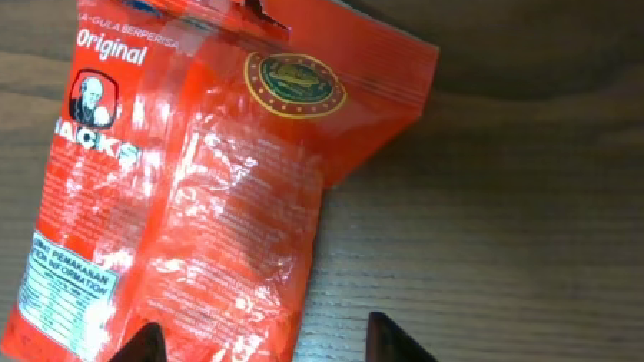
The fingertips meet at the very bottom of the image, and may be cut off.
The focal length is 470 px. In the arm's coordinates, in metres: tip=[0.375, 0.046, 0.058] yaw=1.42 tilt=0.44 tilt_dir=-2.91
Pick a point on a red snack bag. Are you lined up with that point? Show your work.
Red snack bag: at (232, 106)
Where the gripper would land: (275, 312)
Offset right in the picture ≈ -0.012 m
Offset up in the picture ≈ 0.056 m
Picture right, in the arm's axes = (cos(yaw), sin(yaw)) = (cos(1.42), sin(1.42)) = (0.150, 0.989)
Picture up, in the arm's axes = (-sin(yaw), cos(yaw)) = (-0.989, 0.150)
Move = offset right × picture right + offset up × picture up = -0.012 × (0.150, 0.989) + 0.056 × (-0.989, 0.150) = (-0.057, -0.003) m
New position = tip + move = (0.375, 0.046) + (-0.057, -0.003) = (0.318, 0.043) m
Length of the move = √((-0.057)² + (-0.003)²) = 0.057 m
Lined up (within 0.02 m)? 0.057 ≥ 0.02, so no
